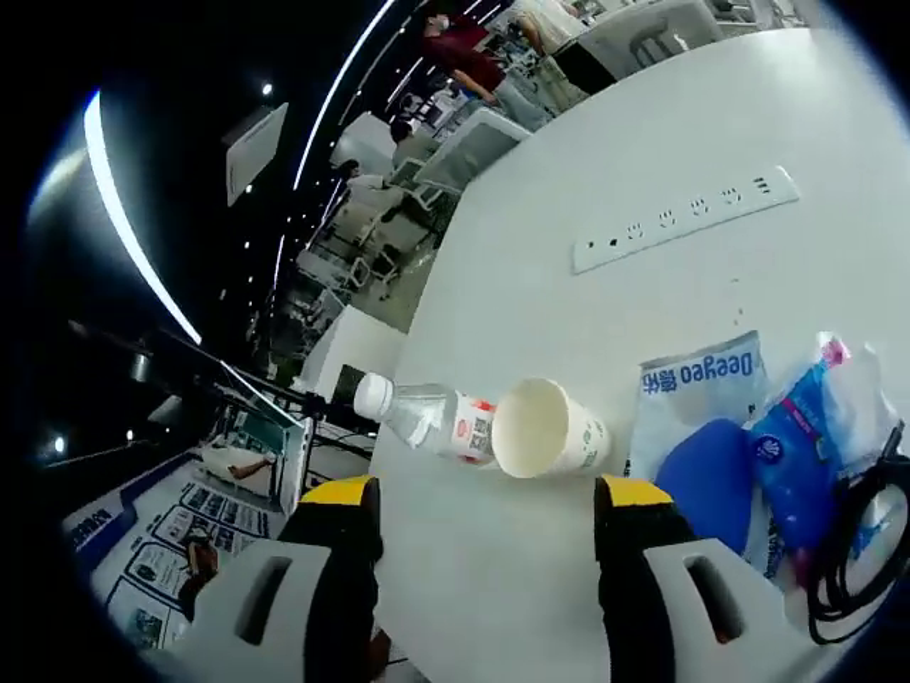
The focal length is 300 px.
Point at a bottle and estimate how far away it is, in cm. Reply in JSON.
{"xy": [434, 419], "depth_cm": 21.8}
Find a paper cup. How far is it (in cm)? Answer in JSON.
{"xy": [548, 434], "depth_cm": 20.1}
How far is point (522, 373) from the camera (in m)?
0.359
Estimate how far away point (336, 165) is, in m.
4.274
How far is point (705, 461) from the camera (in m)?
0.150
